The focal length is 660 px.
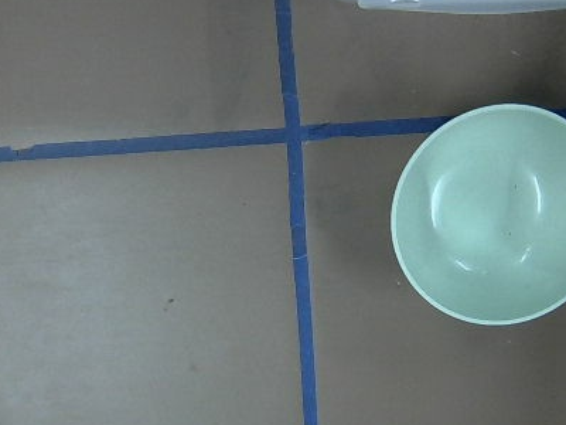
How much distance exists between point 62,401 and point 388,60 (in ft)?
1.100

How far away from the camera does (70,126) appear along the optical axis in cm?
45.3

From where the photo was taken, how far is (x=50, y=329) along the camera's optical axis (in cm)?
47.4

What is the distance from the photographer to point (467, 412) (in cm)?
47.2

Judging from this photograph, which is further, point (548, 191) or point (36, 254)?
point (36, 254)

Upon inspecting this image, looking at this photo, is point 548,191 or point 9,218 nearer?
point 548,191

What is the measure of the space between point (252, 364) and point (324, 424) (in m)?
0.070

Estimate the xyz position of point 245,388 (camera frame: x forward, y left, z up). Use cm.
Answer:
(47.5, 2.8, -12.9)

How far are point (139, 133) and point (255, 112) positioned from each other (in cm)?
7.9

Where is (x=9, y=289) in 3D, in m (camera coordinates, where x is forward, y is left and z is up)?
(0.471, 0.193, -0.055)

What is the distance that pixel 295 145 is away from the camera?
0.449 m

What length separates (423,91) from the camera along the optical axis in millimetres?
442

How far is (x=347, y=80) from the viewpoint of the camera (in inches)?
17.39

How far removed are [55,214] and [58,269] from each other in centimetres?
3.9

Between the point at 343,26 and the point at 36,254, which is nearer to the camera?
the point at 343,26

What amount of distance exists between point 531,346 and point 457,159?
0.148 metres

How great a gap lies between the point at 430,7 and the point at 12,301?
13.49 inches

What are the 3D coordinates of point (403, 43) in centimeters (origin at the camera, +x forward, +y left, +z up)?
(43.7, -7.9, 11.0)

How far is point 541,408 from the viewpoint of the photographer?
469 millimetres

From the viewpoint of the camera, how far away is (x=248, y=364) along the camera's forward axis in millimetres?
472

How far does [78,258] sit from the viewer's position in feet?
1.527
